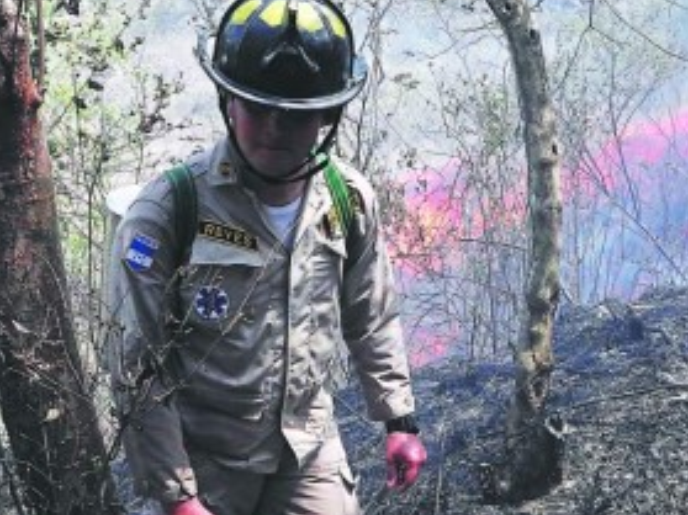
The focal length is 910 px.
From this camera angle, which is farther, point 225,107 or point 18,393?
point 18,393

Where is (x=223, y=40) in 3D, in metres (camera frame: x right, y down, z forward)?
(-0.27, -0.51, 2.24)

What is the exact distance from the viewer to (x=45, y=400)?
3020mm

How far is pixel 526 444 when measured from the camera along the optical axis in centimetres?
423

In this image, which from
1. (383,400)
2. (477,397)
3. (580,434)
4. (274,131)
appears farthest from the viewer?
(477,397)

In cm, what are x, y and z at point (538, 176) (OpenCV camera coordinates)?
(88, -37, 407)

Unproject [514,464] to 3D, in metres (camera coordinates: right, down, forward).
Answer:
(0.81, 0.99, 4.28)

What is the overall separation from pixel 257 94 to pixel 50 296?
47.8 inches

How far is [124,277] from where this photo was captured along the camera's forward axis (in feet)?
7.26

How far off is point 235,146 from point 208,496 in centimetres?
90

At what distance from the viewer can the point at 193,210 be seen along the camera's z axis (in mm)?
2243

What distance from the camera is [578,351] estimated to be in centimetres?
694

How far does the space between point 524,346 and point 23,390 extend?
213cm

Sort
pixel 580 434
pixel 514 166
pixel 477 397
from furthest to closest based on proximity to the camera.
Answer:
pixel 514 166
pixel 477 397
pixel 580 434

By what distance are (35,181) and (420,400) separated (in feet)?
14.4

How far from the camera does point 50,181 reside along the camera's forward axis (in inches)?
121

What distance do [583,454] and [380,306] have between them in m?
2.63

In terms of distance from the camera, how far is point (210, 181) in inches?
89.7

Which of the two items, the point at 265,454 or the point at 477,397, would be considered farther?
the point at 477,397

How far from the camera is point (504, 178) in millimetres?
9327

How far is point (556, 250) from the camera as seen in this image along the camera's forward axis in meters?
4.08

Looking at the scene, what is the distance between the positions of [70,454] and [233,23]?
154 cm

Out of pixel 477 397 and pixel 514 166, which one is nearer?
pixel 477 397
